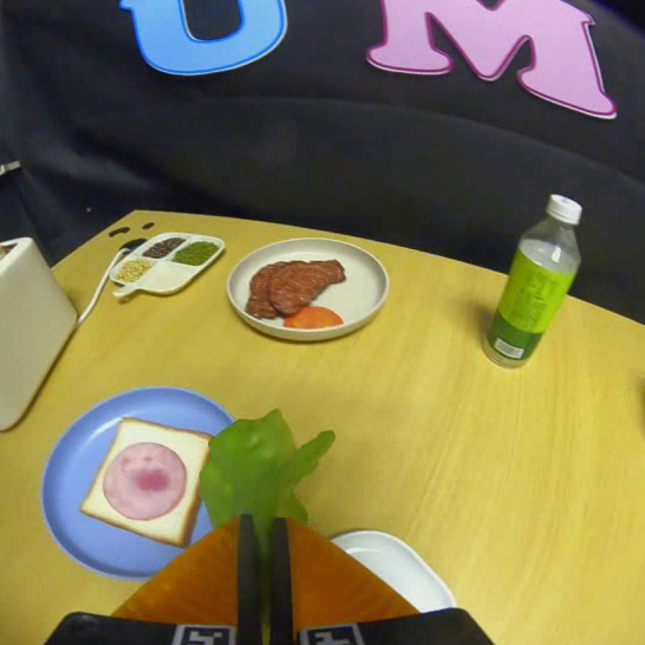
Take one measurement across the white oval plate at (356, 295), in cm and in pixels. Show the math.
Actual size ≈ 20.4 cm
Edges: (228, 289), (388, 289)
Size in pixels = 388 - 228 = 160 px
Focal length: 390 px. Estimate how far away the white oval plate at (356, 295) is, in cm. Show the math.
Distance from the camera = focal length · actual size / size in pixels = 390 · 20.4 / 160 = 49.7 cm
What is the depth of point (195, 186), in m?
0.676
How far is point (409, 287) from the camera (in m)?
0.489
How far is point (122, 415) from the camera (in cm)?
35.9
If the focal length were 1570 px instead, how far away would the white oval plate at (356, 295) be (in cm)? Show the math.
Distance from the camera = focal length · actual size / size in pixels = 1570 · 20.4 / 160 = 200.2 cm
